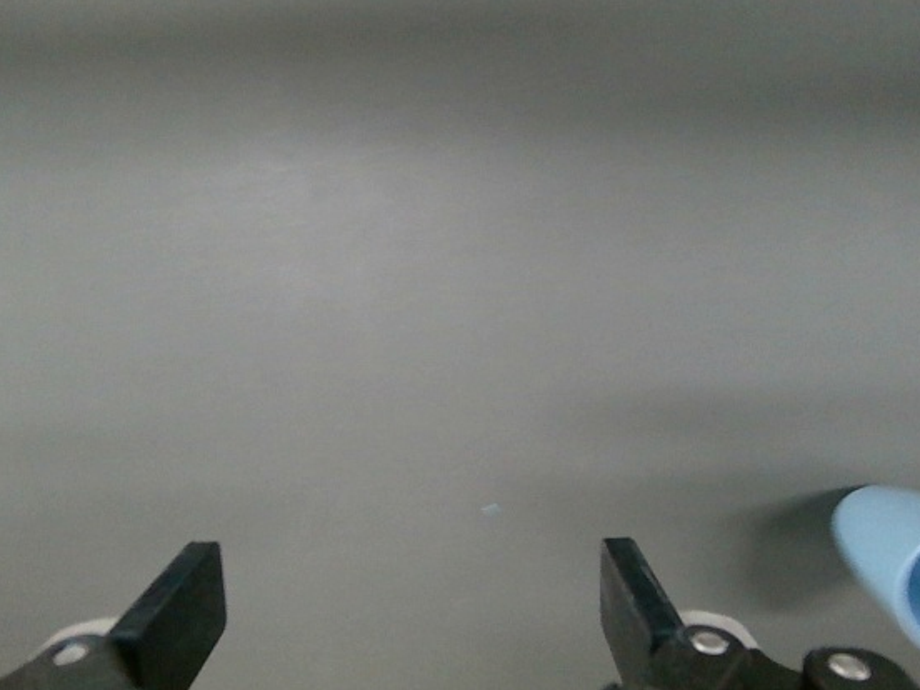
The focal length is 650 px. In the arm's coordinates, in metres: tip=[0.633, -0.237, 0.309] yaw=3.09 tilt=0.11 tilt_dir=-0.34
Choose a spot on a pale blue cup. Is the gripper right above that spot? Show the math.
Pale blue cup: pixel (910, 545)
Where the gripper would land: (487, 396)
Gap right in the image: about 0.251 m
Gap up in the image: about -0.077 m
Image right, in the arm's axes = (cos(yaw), sin(yaw)) = (cos(3.09), sin(3.09)) = (-0.999, 0.052)
Image up, in the arm's axes = (-sin(yaw), cos(yaw)) = (-0.052, -0.999)
Move = gap right * image right + gap up * image up = 0.251 * (-0.999, 0.052) + (-0.077) * (-0.052, -0.999) = (-0.247, 0.090) m
New position = tip + move = (0.633, -0.237) + (-0.247, 0.090) = (0.386, -0.147) m
Length of the move = sqrt((-0.247)^2 + 0.090^2) = 0.263 m
Lined up (within 0.02 m)? 0.263 >= 0.02, so no
